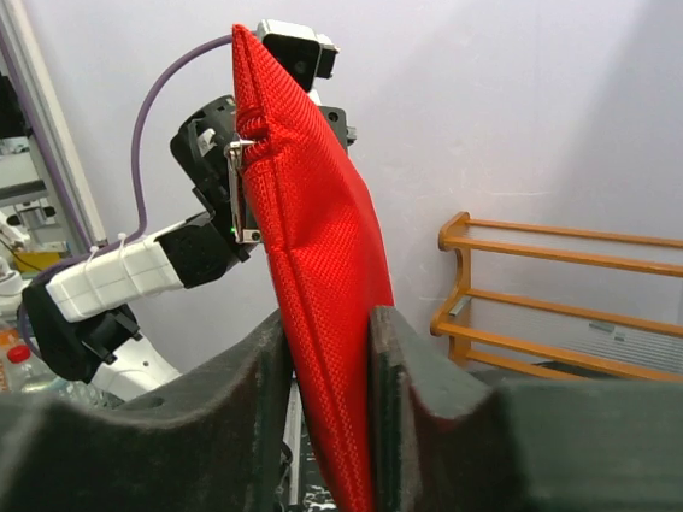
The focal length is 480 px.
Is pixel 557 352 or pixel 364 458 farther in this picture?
pixel 557 352

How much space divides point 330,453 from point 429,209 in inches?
28.36

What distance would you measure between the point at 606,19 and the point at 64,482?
0.86 m

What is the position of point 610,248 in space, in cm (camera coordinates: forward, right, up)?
(66.9, 38.9, 1.1)

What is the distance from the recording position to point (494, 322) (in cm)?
81.4

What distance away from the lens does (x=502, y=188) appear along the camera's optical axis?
79.2cm

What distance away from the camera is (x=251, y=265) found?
0.82 metres

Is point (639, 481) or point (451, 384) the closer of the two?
point (639, 481)

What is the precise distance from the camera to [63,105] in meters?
0.77

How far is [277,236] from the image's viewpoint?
11.6 centimetres

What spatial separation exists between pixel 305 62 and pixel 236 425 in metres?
0.31

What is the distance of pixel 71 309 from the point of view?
503 millimetres

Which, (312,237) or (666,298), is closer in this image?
(312,237)

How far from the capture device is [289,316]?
11.5 cm

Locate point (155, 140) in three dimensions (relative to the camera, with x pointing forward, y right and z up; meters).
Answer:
(0.817, -0.316, 0.197)

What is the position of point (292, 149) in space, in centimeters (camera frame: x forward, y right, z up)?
(11.9, -1.2, 2.7)

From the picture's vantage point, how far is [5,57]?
72.7 centimetres

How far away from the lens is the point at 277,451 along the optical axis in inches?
3.92

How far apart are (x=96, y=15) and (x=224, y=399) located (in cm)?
82.8

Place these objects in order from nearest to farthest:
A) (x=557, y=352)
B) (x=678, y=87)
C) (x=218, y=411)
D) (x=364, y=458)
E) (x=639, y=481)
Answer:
(x=639, y=481)
(x=218, y=411)
(x=364, y=458)
(x=557, y=352)
(x=678, y=87)

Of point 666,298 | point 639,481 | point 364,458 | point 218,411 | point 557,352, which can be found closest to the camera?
point 639,481

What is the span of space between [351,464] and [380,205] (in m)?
0.71
